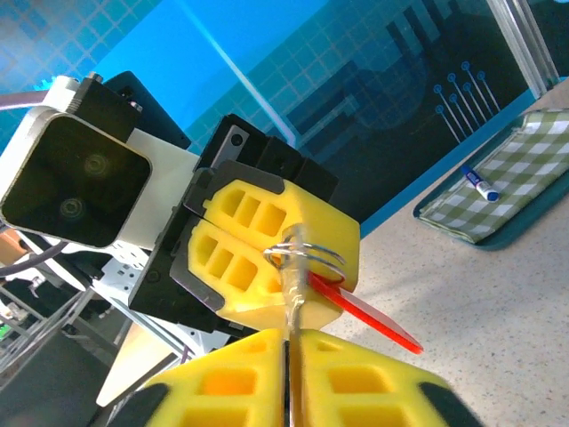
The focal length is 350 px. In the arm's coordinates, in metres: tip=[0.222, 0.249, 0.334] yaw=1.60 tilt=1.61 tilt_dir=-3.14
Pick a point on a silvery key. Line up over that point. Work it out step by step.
Silvery key: pixel (292, 298)
Where the gripper would land: below the picture
Offset right in the picture ≈ 0.005 m
Offset up in the picture ≈ 0.011 m
Picture right, in the arm's axes = (cos(yaw), sin(yaw)) = (cos(1.60), sin(1.60)) = (-0.029, 1.000)
Picture up, in the arm's axes = (-sin(yaw), cos(yaw)) = (-1.000, -0.029)
Move = offset right * picture right + offset up * picture up = 0.005 * (-0.029, 1.000) + 0.011 * (-1.000, -0.029) = (-0.011, 0.005) m
Goal = tip + move = (0.222, 0.249) + (-0.011, 0.005) = (0.211, 0.254) m
Distance to move = sqrt((-0.011)^2 + 0.005^2) = 0.012 m
Lined up before moving (within 0.02 m)? 0.012 < 0.02, so yes
